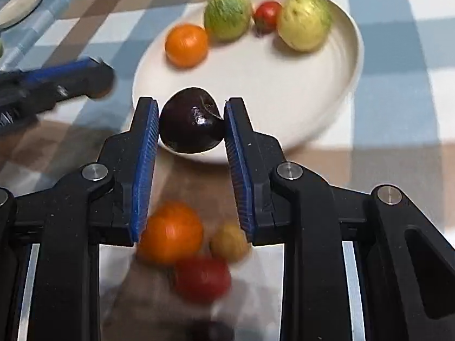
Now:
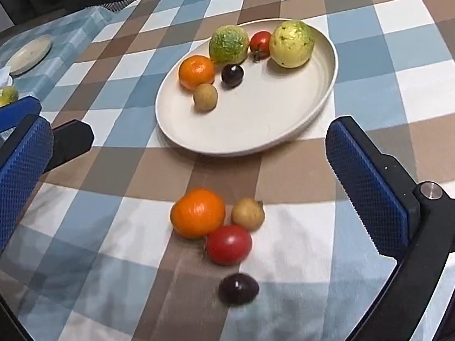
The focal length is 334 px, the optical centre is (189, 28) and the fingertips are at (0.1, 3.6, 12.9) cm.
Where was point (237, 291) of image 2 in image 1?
[207, 338]
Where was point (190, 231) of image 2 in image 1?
[158, 258]
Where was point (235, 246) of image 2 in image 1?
[210, 281]
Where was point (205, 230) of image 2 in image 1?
[175, 257]
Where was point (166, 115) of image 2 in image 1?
[145, 93]
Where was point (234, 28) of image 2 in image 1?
out of view
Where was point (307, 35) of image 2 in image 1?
[325, 12]
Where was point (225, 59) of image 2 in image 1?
[222, 30]
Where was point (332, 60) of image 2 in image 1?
[355, 46]
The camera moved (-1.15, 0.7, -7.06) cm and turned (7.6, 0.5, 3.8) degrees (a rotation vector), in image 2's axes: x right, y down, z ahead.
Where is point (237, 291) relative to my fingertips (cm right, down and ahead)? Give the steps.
In image 1: (207, 338)
Lens distortion: too large to triangulate
Depth ≈ 16.3 cm
Right of the camera ≈ 3.1 cm
Down from the camera ≈ 16.9 cm
From the fingertips = (right, down, depth) − fingertips = (3.1, 16.9, 16.3) − (0.1, 3.6, 12.9) = (3.0, 13.3, 3.4) cm
Is that point where the fingertips would close? no
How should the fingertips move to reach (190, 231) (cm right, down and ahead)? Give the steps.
In image 1: (158, 258)
Lens distortion: too large to triangulate
Depth ≈ 21.0 cm
Right of the camera ≈ 0.1 cm
Down from the camera ≈ 14.8 cm
From the fingertips = (right, down, depth) − fingertips = (0.1, 14.8, 21.0) − (0.1, 3.6, 12.9) = (0.0, 11.2, 8.1) cm
Is that point where the fingertips would close? no
